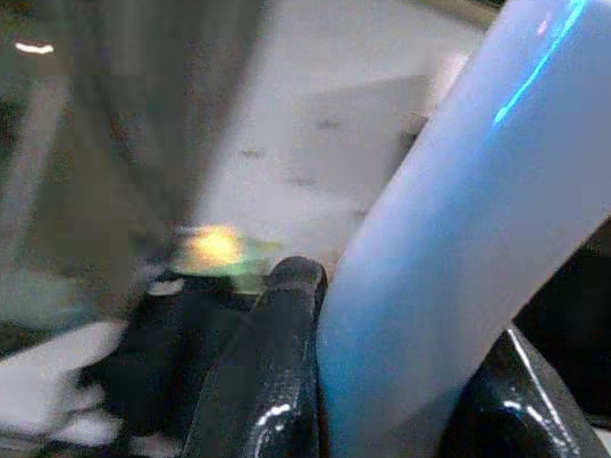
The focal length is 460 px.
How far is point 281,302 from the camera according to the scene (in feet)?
0.226

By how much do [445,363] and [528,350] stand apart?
0.012 meters

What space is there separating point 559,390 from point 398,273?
0.98 inches

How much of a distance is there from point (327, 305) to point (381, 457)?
0.022 m

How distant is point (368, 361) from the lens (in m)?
0.060

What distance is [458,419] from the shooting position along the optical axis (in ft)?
0.199

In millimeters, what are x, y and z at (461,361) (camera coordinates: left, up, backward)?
(-21, -17, -60)

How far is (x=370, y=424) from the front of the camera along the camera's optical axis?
61 mm

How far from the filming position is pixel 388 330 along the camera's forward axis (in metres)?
0.059

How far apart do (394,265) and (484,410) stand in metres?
0.021

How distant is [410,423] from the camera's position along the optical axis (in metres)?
0.061

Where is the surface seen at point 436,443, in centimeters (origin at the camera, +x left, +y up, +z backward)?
(-1.8, -3.0, -6.3)

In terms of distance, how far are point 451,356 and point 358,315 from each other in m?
0.013

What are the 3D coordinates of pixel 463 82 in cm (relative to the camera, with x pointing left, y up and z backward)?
(-2.2, 2.0, -6.3)

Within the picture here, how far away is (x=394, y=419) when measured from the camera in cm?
6.1

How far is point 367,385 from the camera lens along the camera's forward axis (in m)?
0.060

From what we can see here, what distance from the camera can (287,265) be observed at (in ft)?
0.283

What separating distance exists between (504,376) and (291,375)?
0.027 m
